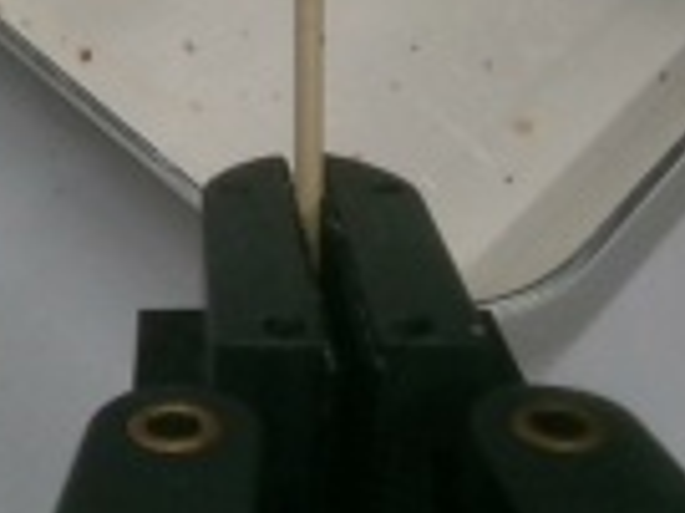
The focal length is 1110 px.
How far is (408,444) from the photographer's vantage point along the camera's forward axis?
77mm

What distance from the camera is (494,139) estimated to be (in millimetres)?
174

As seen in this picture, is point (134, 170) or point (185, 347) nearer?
point (185, 347)

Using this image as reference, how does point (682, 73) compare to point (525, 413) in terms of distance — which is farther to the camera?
point (682, 73)

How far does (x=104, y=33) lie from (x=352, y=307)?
10.6 centimetres

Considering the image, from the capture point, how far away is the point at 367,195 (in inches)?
3.75

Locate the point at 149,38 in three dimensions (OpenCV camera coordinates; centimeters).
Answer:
(-3.1, -3.5, 17.3)

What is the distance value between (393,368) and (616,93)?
11.8 centimetres

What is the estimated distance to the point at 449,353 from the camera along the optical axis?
0.077 m

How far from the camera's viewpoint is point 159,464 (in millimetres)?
67

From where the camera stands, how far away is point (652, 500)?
0.218ft

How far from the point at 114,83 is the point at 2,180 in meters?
0.023

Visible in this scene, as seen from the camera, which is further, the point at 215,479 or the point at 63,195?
the point at 63,195

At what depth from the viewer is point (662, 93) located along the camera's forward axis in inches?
7.23

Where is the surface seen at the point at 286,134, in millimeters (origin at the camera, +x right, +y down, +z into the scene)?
(-9, -19, 169)

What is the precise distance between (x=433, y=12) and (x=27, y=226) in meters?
0.076

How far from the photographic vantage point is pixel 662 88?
184 millimetres

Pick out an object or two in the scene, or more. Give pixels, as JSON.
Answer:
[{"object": "tray", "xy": [662, 124]}]
